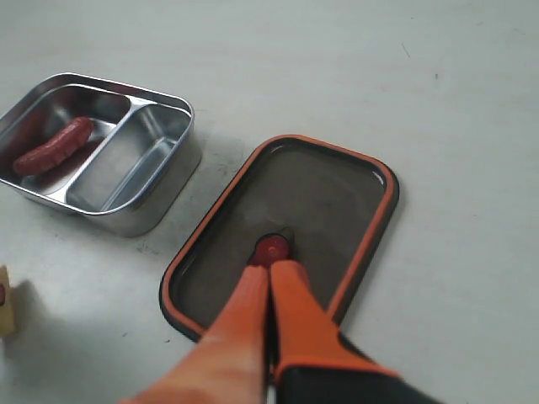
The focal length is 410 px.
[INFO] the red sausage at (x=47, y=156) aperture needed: 1 inch
